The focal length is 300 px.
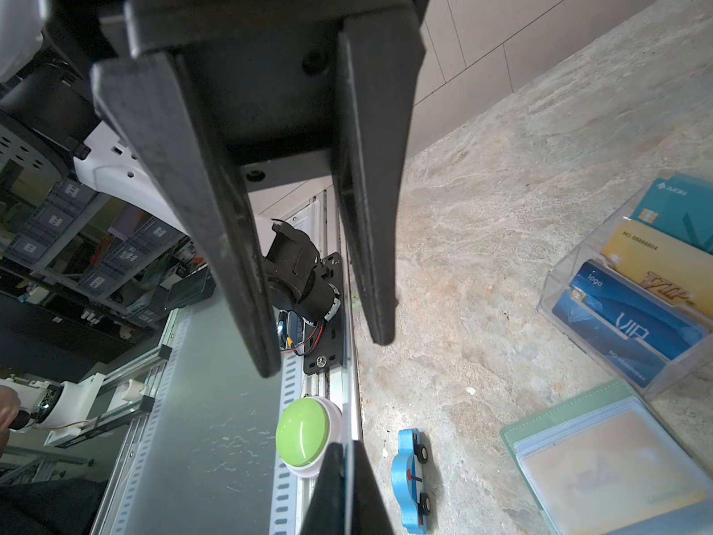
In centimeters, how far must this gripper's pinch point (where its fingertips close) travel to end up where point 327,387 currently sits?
32.8

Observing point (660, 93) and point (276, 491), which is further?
point (660, 93)

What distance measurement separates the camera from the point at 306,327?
0.46 metres

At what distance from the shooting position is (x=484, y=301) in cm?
35.1

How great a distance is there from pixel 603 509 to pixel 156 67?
32.9 cm

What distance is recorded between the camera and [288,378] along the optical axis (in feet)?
1.44

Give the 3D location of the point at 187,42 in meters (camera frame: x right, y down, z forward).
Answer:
(-0.037, -0.046, 0.067)

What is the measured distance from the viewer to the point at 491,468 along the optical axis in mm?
264

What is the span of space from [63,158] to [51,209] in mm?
2321

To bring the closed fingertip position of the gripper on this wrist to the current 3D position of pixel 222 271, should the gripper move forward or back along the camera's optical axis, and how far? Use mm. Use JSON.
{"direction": "back", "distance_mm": 18}

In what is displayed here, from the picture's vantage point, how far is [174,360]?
649 millimetres

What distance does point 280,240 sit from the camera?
0.37 metres

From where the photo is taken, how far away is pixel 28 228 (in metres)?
1.90

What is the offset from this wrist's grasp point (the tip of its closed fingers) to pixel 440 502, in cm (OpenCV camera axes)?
(8.3, 14.5, 17.7)

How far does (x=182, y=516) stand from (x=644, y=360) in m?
0.57

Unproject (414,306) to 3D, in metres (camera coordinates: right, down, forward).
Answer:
(0.073, 0.050, 0.397)

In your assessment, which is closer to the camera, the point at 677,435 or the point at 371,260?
the point at 371,260

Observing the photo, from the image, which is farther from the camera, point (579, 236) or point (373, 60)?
point (579, 236)

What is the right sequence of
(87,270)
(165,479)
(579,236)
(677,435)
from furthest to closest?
(87,270)
(165,479)
(579,236)
(677,435)

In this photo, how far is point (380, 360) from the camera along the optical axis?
1.247ft

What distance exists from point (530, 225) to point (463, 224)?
8.1 cm

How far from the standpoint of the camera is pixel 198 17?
6.7 centimetres

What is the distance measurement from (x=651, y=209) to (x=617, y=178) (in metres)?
0.11

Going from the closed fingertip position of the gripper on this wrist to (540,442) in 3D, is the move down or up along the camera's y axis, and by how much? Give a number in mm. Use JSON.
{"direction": "down", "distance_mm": 79}

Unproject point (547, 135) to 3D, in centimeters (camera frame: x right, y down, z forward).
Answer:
(25.5, -16.4, 43.4)

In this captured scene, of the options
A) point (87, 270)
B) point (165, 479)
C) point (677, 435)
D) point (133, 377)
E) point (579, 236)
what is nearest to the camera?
point (677, 435)

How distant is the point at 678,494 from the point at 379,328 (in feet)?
0.86
